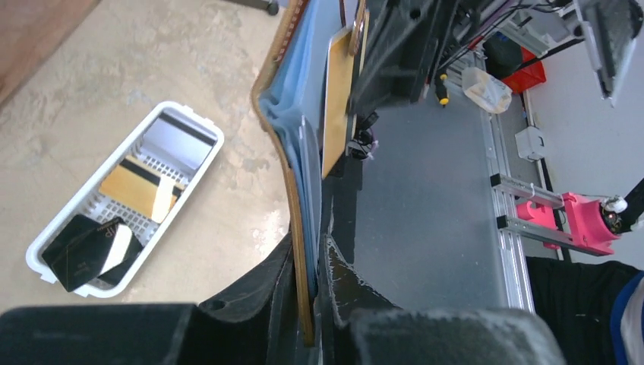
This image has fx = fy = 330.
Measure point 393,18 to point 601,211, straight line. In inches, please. My estimate is 36.9 inches.
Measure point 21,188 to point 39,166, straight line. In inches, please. My estimate is 1.3 inches.
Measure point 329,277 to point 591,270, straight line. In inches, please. My estimate is 47.0 inches.
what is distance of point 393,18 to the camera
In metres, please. Roughly 0.215 metres from the viewpoint.
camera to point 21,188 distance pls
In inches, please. Roughly 15.7 inches from the viewpoint.
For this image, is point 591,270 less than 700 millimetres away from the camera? no
